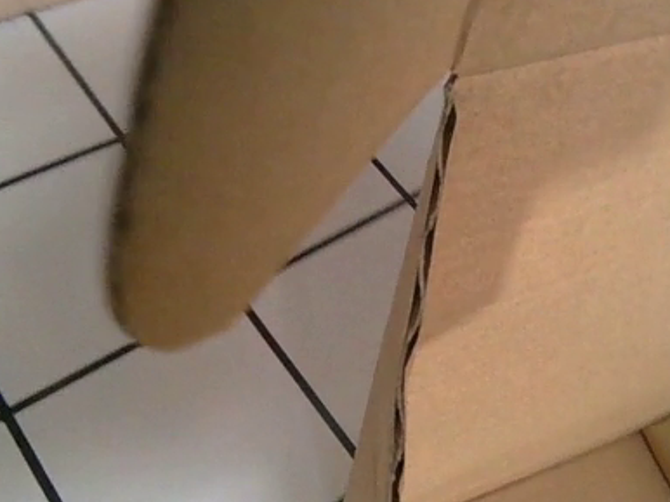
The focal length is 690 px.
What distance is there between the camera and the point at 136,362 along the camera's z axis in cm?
27.7

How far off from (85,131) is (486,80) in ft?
0.987

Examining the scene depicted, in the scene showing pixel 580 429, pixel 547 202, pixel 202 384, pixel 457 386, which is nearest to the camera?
pixel 547 202

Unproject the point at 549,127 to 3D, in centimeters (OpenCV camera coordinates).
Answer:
(2.5, -1.5, 8.1)

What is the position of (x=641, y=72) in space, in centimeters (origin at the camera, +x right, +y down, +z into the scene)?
(3.6, -2.1, 8.0)

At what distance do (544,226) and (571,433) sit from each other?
12.9 centimetres

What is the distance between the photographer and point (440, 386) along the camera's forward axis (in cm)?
12.8

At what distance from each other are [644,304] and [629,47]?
78 mm

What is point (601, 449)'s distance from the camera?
10.41 inches

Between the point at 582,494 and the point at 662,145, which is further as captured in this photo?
the point at 582,494

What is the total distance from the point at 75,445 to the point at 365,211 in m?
0.164

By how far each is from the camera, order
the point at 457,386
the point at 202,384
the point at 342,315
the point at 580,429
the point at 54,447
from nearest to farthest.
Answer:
the point at 457,386
the point at 580,429
the point at 54,447
the point at 202,384
the point at 342,315

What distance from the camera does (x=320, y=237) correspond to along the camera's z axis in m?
0.322

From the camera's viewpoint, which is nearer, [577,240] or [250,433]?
[577,240]

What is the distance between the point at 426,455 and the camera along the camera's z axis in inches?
6.34

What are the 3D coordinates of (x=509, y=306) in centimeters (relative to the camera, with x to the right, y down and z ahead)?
(2.9, 0.9, 11.4)

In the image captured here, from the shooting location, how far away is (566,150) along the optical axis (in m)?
0.086

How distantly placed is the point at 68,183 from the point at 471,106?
28.2 cm

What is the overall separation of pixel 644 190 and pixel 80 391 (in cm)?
22.9

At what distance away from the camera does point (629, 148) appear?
0.091 metres

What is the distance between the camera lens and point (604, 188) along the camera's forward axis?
0.318ft

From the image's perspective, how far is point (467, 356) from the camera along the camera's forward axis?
123mm

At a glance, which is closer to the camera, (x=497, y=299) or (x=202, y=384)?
(x=497, y=299)
